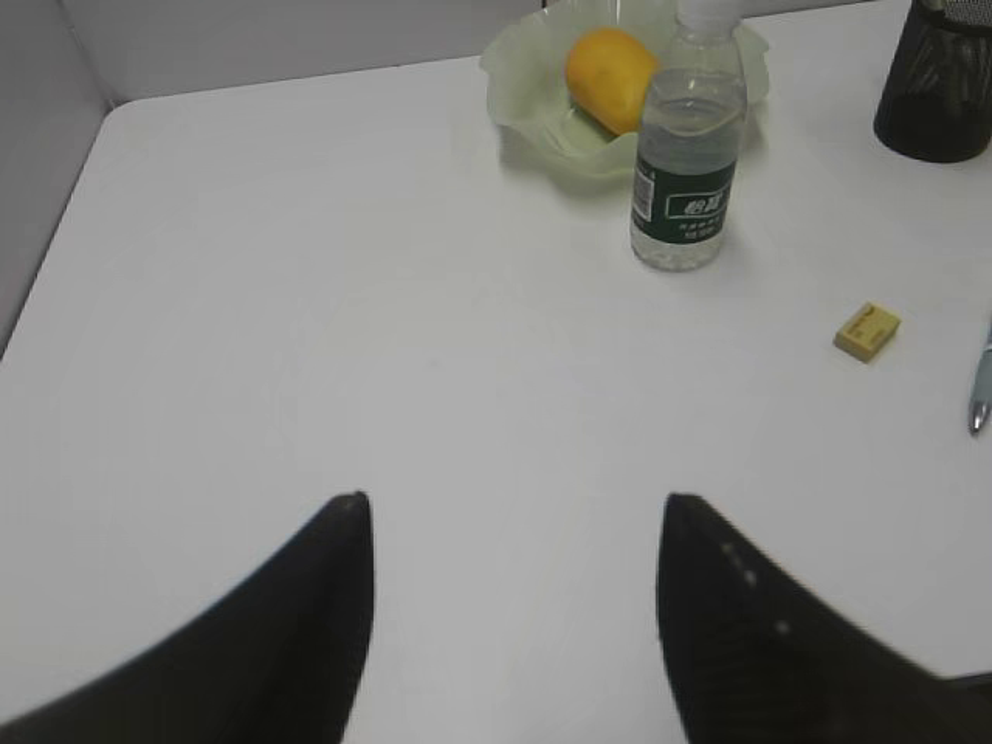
Question: To close the horizontal gap between the yellow eraser and the gripper by moving only the gripper, should it be shifted right or left?
Answer: right

Question: If a scanner bar swept this photo starting at its right side, which would it pass over later, the yellow eraser or the bottle at x=693, y=115?
Answer: the bottle

Question: Would pulling the bottle at x=693, y=115 to the right bring it closer to the centre of the photo?
Answer: no

Question: If this photo were flipped upside down, would the bottle at x=693, y=115 appear above the yellow eraser?
Answer: no

Question: If fog creeps into the image from the top edge, which of the yellow eraser or the bottle at x=693, y=115 is swallowed first?
Answer: the bottle

